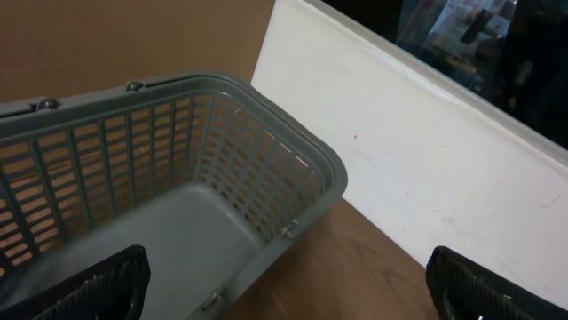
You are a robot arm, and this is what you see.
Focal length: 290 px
Question: Judge whether the spot at pixel (96, 124) lies more than 23 in away from the camera. Return JSON.
Answer: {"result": false}

Question: Judge whether the spot at pixel (201, 21) lies more than 11 in away from the camera. Return JSON.
Answer: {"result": true}

Question: Judge whether the spot at pixel (63, 40) lies more than 22 in away from the camera. Return JSON.
Answer: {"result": false}

Question: Judge whether the spot at pixel (253, 129) lies more than 40 in away from the camera. Return JSON.
Answer: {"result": false}

Question: Judge whether the spot at pixel (280, 72) lies more than 60 in away from the camera. Return JSON.
Answer: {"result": false}

Question: Judge whether the spot at pixel (538, 121) lies more than 8 in away from the camera. Return JSON.
Answer: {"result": true}

